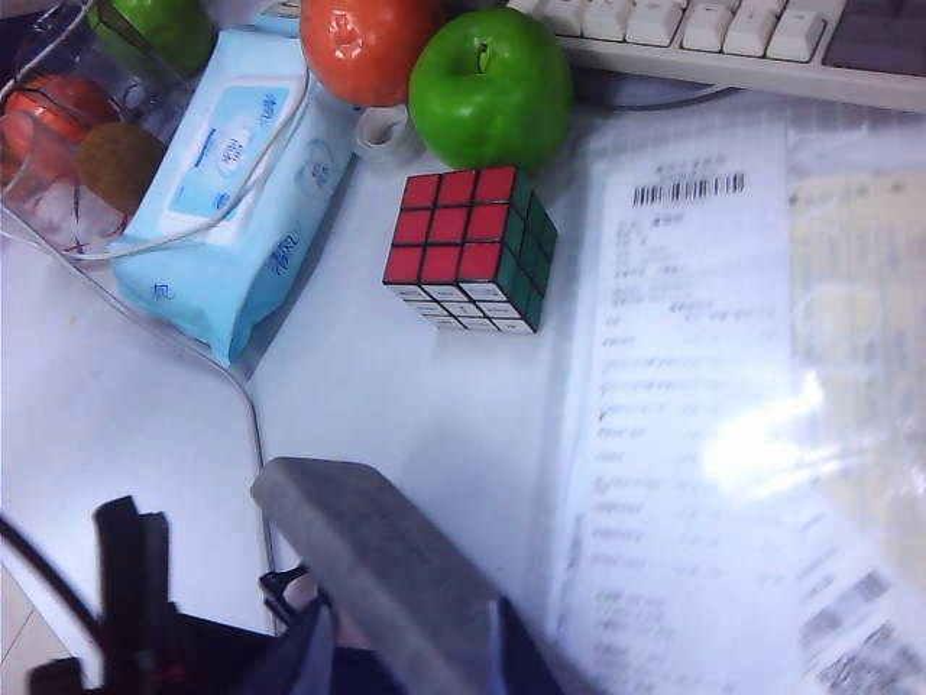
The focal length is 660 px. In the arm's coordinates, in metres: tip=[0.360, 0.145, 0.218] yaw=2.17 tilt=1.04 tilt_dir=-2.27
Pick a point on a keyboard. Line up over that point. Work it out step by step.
Keyboard: pixel (857, 51)
Spot straight below the gripper: (648, 635)
Gap right in the image ≈ 0.108 m
Gap up in the image ≈ 0.215 m
Image right, in the arm's axes = (cos(yaw), sin(yaw)) = (cos(2.17), sin(2.17)) = (-0.564, 0.826)
Image up, in the arm's axes = (-sin(yaw), cos(yaw)) = (-0.826, -0.564)
Move = gap right × image right + gap up × image up = 0.108 × (-0.564, 0.826) + 0.215 × (-0.826, -0.564) = (-0.239, -0.032) m
Goal = tip + move = (0.360, 0.145) + (-0.239, -0.032) = (0.121, 0.113) m
Distance to move = √((-0.239)² + (-0.032)²) = 0.241 m
Lined up already (within 0.02 m)? 0.241 ≥ 0.02, so no
